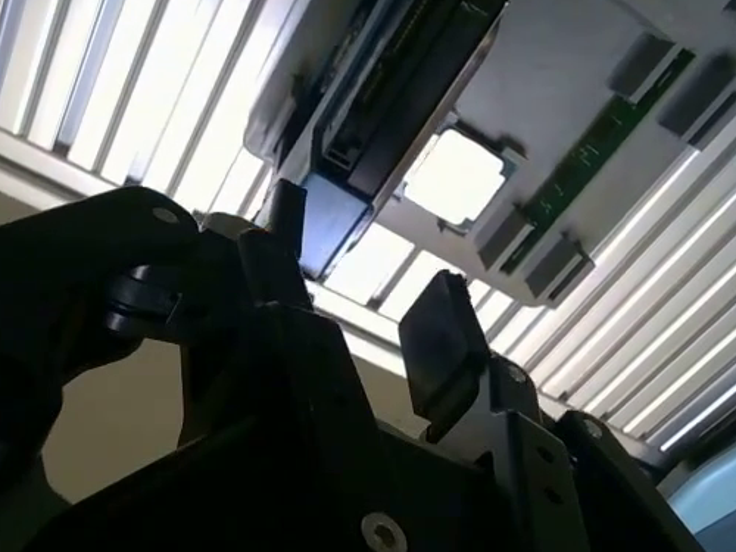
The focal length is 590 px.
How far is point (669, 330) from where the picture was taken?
38.9cm

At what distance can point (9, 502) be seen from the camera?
0.06m

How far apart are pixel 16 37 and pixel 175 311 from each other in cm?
25.6

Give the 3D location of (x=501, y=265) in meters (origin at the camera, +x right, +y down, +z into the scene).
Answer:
(0.071, -0.005, 0.318)

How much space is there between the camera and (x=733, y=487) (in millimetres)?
410

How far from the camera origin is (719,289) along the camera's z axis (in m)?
0.37

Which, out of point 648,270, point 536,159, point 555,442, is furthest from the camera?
point 648,270

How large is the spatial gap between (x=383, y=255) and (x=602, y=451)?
0.801 ft

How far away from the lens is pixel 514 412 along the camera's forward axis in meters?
0.10

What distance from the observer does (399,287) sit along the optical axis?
358 mm

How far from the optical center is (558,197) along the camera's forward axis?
11.95 inches

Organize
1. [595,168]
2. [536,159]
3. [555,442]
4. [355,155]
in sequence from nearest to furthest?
[555,442], [355,155], [595,168], [536,159]

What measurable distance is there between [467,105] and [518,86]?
1.04 inches

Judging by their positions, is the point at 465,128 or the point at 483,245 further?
the point at 483,245

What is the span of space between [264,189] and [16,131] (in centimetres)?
13.4

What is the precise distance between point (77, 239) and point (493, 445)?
0.247 ft

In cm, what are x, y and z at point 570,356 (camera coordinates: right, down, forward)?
(13.5, 5.4, 39.6)

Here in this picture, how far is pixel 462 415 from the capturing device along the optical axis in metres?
0.12

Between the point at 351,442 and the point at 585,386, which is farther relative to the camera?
the point at 585,386

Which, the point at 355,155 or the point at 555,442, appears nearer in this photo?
the point at 555,442

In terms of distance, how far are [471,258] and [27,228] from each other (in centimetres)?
27.6

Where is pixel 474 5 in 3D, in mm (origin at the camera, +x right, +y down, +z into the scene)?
(25, -63, 137)

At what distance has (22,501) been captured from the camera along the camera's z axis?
0.06 m
